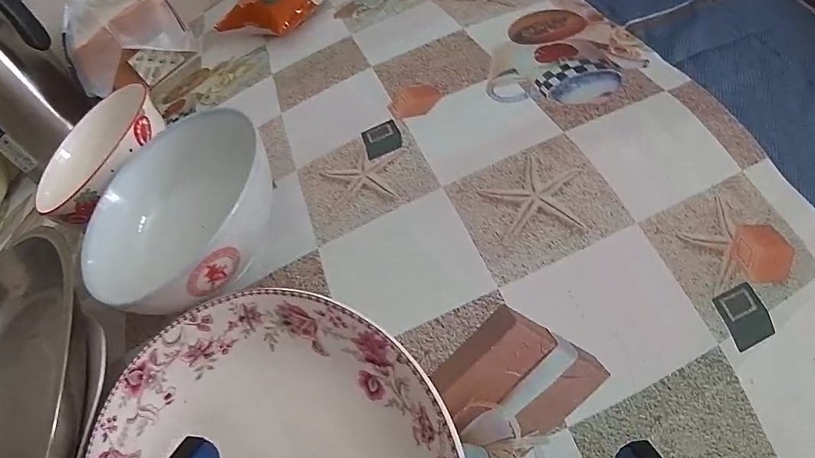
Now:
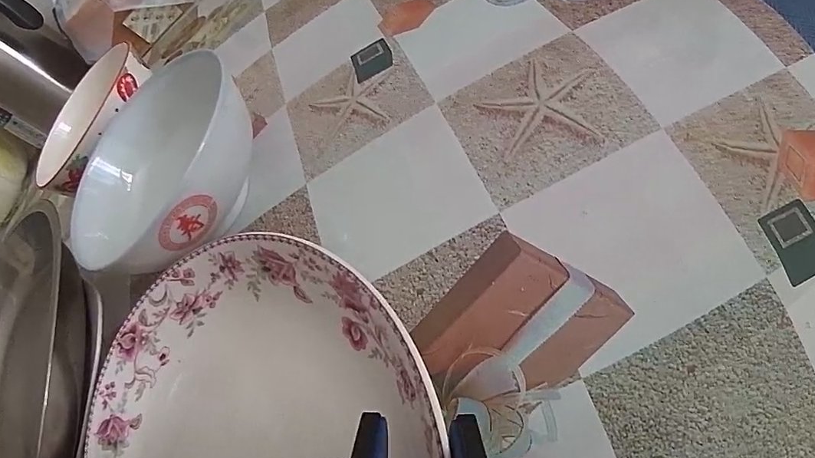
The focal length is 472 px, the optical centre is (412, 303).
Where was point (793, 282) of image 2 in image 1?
[740, 348]
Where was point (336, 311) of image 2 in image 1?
[355, 365]
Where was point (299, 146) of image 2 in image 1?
[310, 212]
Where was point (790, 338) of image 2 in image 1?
[737, 393]
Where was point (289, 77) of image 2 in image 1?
[299, 144]
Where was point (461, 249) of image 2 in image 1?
[464, 318]
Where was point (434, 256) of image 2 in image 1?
[440, 322]
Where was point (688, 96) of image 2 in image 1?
[658, 195]
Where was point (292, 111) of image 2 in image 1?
[303, 178]
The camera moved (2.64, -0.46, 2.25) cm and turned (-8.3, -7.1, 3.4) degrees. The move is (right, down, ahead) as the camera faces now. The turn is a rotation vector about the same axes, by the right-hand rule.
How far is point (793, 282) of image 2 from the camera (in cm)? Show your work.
In image 1: (740, 348)
Lens distortion: too large to triangulate
Depth by eye ≈ 10.7 cm
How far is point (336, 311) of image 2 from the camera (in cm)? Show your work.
In image 1: (355, 365)
Lens distortion: small
With the camera's turn undone = (355, 365) rotated by (8.3, 7.1, -3.4) degrees = (416, 298)
Disparity in x = 416 - 336 = 80 px
Pixels from centre = 416 - 412 = 4 px
Depth = (focal length · move right - pixels from centre · move ahead) / disparity = (472 · 2.64 - 4 · 2.25) / 80 = (1246.08 - 9) / 80 = 1237.08 / 80 = 15.5 cm
